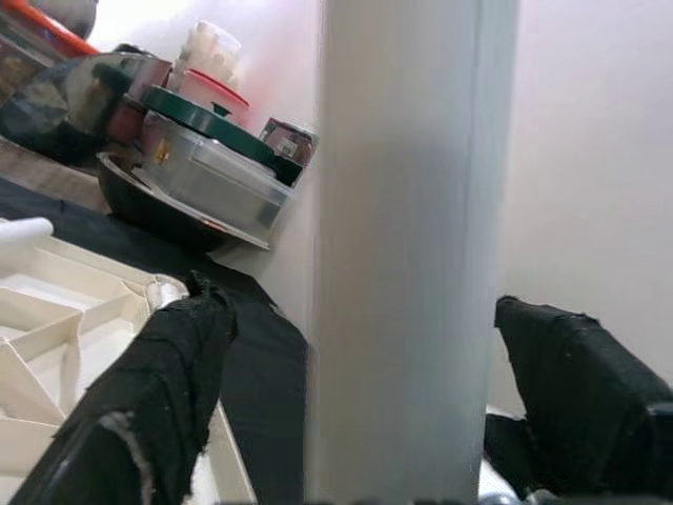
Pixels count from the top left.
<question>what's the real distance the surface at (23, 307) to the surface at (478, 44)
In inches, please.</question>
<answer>17.6 in</answer>
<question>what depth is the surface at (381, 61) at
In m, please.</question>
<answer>0.070 m</answer>
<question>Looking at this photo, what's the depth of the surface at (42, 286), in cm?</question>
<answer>45.2 cm</answer>
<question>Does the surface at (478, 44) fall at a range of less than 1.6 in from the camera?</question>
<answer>No</answer>
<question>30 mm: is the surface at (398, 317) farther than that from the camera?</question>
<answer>Yes</answer>
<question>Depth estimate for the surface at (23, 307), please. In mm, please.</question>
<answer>382 mm</answer>
